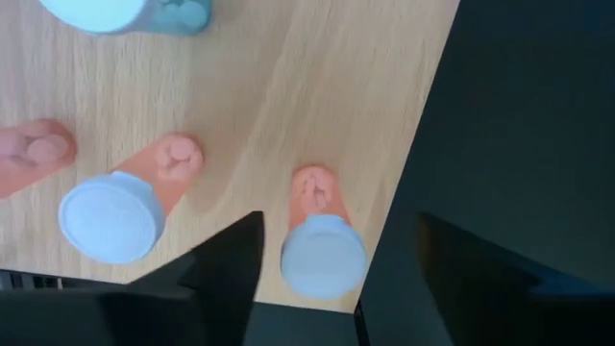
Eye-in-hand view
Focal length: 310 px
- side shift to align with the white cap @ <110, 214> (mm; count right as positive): -63
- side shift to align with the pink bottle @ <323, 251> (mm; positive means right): -6
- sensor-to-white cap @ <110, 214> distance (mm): 82
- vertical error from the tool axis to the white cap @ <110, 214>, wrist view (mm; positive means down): -18
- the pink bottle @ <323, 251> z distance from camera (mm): 90
